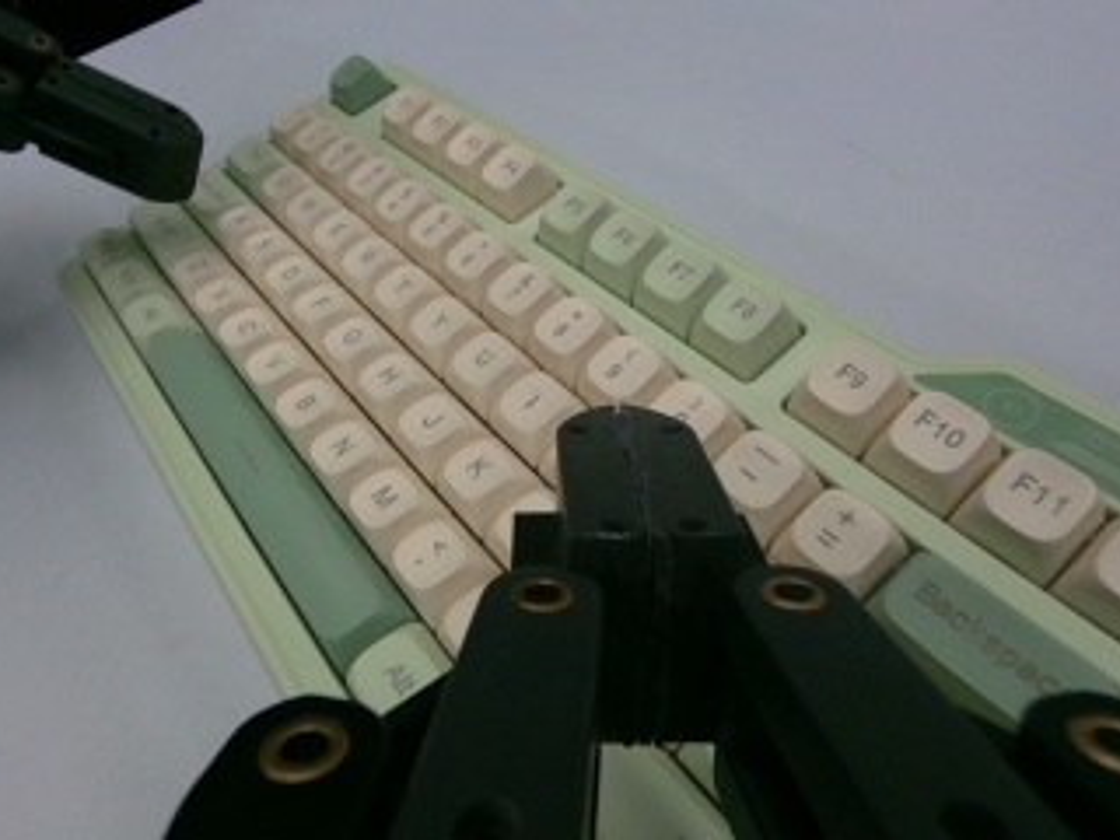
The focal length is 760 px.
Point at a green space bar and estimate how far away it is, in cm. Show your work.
Position in the image: (348, 603)
Edges: (236, 513), (304, 464)
Size in pixels = sqrt((304 - 236)^2 + (513 - 464)^2) = 84 px
Actual size: about 1.8 cm
Distance from the camera = focal length * actual size / size in pixels = 760 * 1.8 / 84 = 16.3 cm
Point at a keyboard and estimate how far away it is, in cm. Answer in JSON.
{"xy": [407, 288], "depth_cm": 19.8}
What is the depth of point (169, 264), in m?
0.229
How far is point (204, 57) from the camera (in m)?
0.391
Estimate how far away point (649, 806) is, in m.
0.116
